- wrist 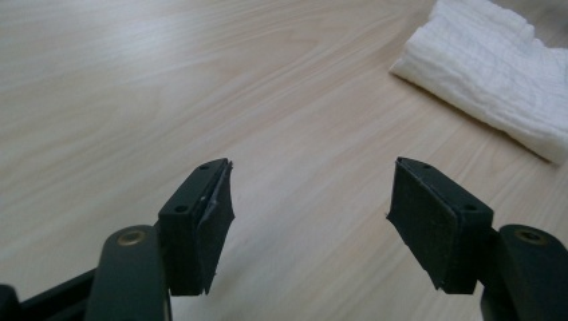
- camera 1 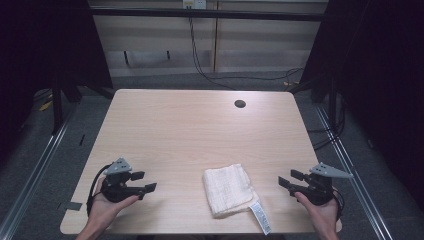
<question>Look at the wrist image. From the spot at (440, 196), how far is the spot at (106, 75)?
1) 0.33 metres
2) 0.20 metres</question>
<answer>2</answer>
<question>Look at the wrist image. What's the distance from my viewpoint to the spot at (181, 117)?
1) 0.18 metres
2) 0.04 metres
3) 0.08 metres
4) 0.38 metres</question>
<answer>1</answer>
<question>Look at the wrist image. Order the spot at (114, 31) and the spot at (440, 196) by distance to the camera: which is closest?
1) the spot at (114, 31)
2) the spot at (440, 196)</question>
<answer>2</answer>
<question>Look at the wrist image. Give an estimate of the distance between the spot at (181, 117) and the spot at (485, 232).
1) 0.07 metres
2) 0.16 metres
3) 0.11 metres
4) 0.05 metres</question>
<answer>2</answer>
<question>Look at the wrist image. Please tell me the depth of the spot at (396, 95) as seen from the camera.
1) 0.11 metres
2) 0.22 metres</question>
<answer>2</answer>
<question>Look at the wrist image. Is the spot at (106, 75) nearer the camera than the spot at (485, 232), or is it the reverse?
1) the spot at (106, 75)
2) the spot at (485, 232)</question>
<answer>2</answer>
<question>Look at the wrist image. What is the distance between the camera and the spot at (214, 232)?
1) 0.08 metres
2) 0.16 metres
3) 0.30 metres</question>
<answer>1</answer>
